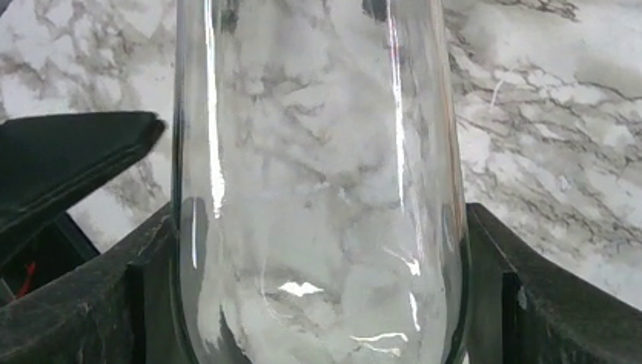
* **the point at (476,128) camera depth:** 0.468 m
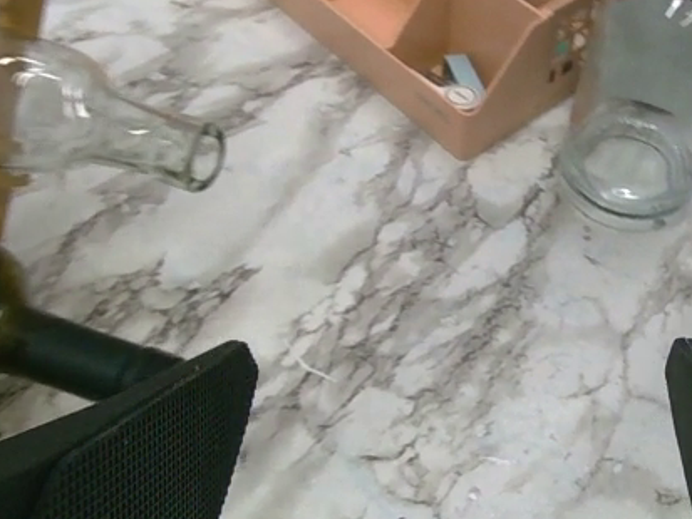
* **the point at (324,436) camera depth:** 0.384 m
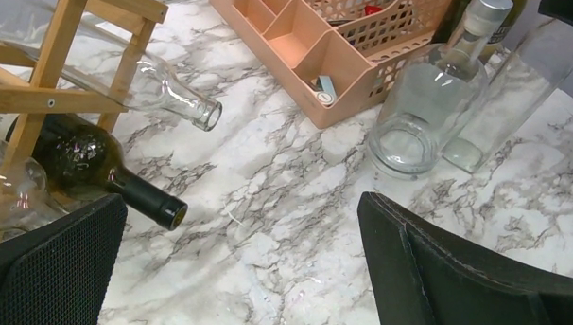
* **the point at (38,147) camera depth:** 0.360 m
